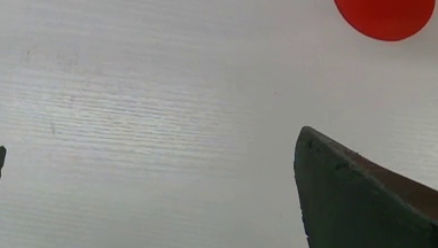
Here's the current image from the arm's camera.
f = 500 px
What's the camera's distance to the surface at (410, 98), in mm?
Around 345 mm
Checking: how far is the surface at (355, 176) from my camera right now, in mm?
Around 107 mm
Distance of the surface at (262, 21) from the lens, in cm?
Around 33 cm
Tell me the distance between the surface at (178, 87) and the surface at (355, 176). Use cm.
Around 22 cm
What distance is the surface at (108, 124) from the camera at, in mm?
Around 306 mm
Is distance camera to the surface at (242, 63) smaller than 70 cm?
Yep
